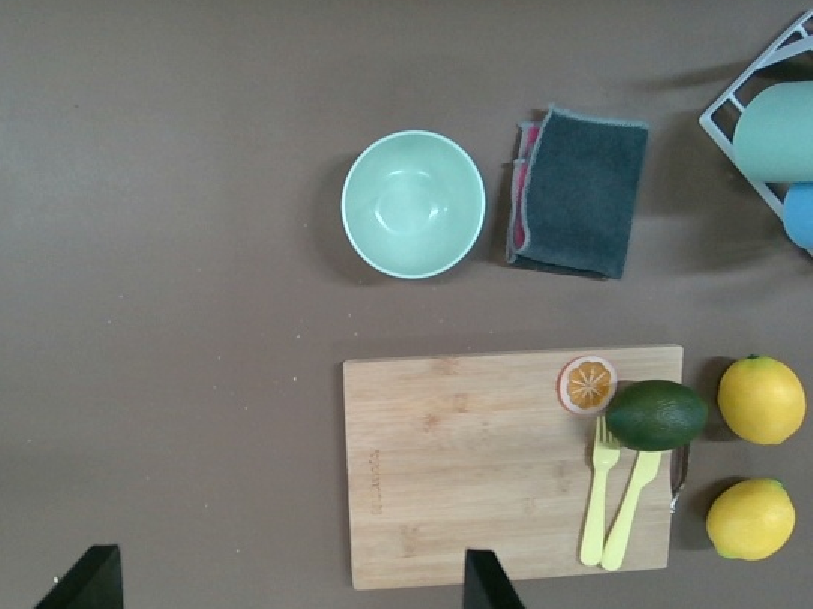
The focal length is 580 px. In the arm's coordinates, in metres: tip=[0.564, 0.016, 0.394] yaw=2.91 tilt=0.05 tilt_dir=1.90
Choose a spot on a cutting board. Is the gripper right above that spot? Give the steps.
Cutting board: pixel (468, 455)
Going straight down, the gripper lands at: (309, 349)
Offset right in the picture ~ 0.153 m
Offset up in the picture ~ -0.105 m
Picture right, in the arm's axes = (cos(yaw), sin(yaw)) = (cos(2.91), sin(2.91)) = (-0.973, 0.230)
Picture up, in the arm's axes = (-sin(yaw), cos(yaw)) = (-0.230, -0.973)
Move = offset right * picture right + offset up * picture up = 0.153 * (-0.973, 0.230) + (-0.105) * (-0.230, -0.973) = (-0.125, 0.137) m
New position = tip + move = (0.564, 0.016) + (-0.125, 0.137) = (0.439, 0.153) m
Length of the move = sqrt((-0.125)**2 + 0.137**2) = 0.185 m
Lined up (within 0.02 m)? 0.185 >= 0.02, so no
